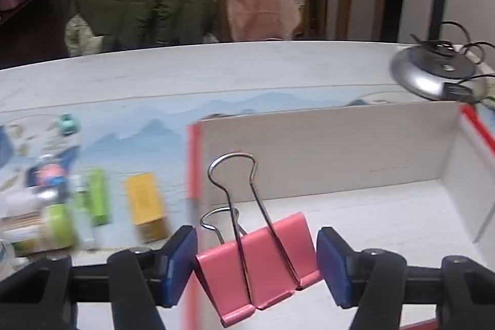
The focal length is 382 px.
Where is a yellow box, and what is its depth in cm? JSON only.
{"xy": [147, 206], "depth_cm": 36.6}
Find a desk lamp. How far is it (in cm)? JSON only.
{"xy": [435, 74], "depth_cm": 56.7}
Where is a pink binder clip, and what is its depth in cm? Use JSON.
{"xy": [262, 267], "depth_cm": 13.8}
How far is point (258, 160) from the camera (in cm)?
37.2
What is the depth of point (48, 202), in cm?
36.5
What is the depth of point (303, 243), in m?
0.143
